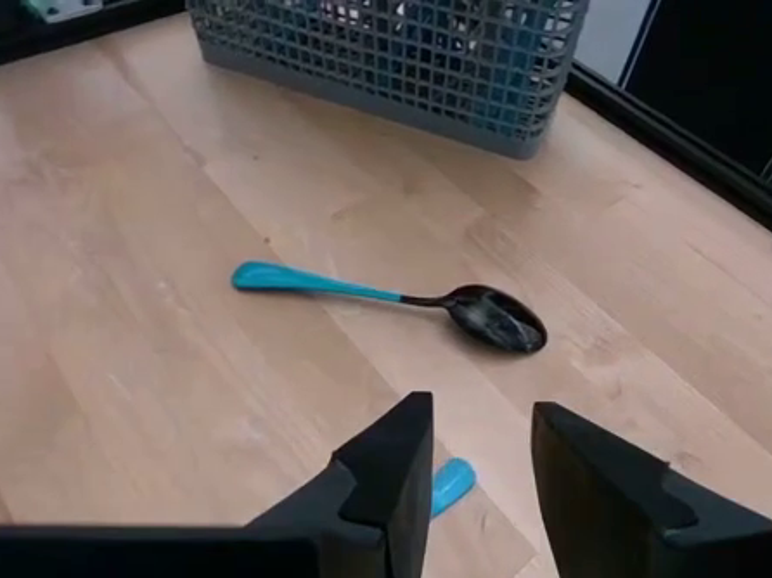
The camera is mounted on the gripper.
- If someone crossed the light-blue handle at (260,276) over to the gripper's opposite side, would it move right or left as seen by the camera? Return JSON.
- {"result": "right"}
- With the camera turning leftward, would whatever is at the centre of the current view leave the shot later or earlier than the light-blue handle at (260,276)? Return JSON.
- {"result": "earlier"}
